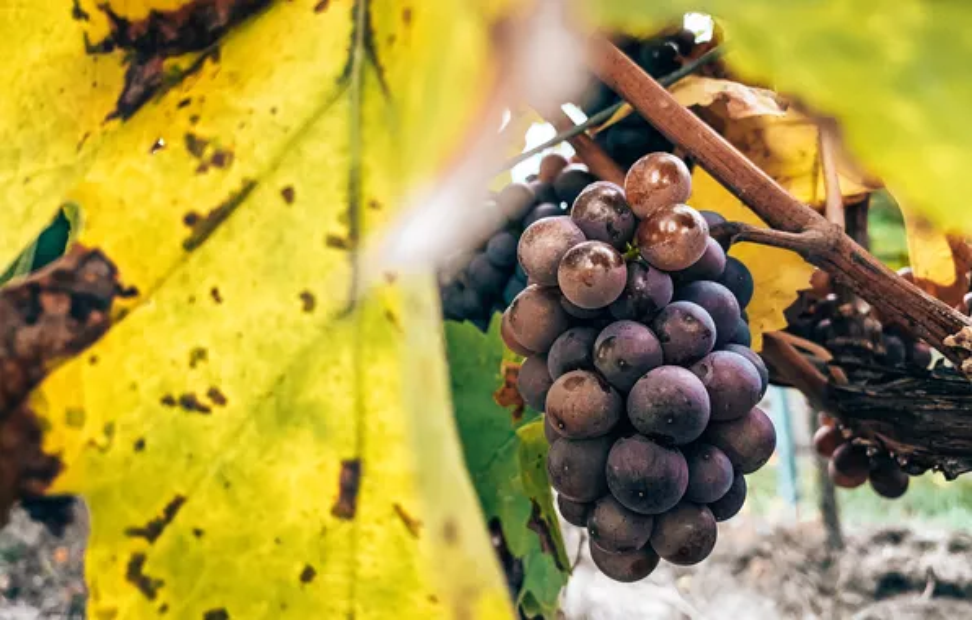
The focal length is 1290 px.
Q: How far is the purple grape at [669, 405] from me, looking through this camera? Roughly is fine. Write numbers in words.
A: twenty-three centimetres
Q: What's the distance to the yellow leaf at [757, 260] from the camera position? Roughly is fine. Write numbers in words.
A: twenty-eight centimetres
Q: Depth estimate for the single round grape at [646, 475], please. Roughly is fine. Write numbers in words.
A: twenty-three centimetres
